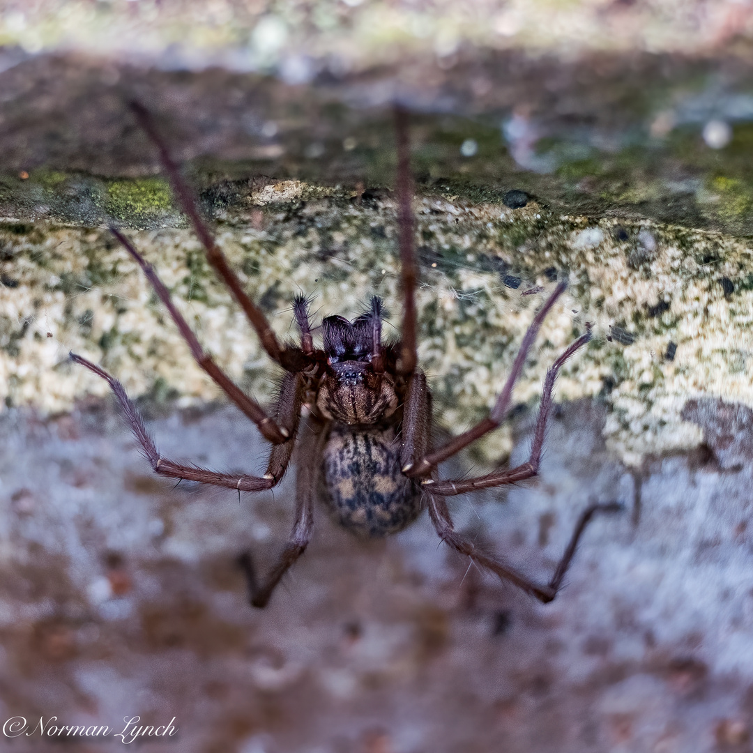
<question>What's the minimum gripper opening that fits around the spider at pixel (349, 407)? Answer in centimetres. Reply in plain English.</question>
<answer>About 5.2 cm.</answer>
